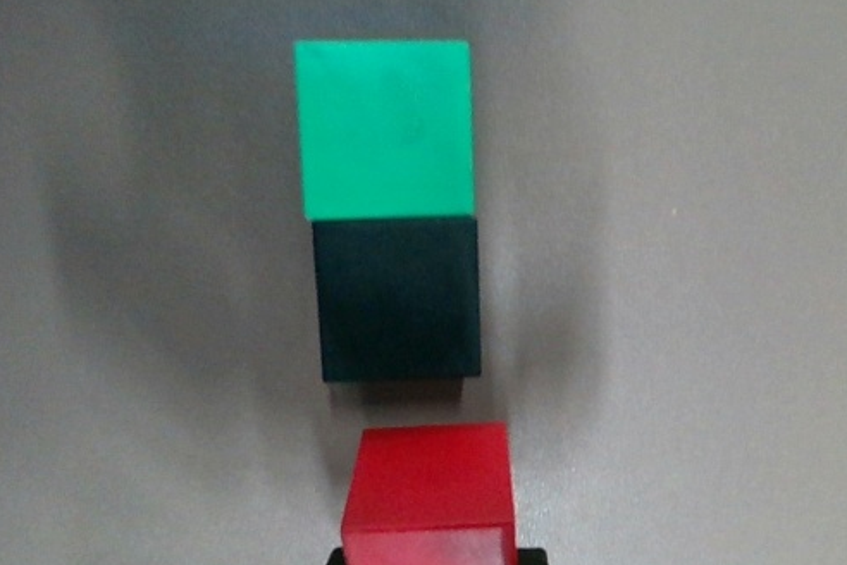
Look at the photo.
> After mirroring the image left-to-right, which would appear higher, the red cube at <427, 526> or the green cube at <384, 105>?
the green cube
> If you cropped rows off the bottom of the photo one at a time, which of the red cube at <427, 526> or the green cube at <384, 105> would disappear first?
the red cube
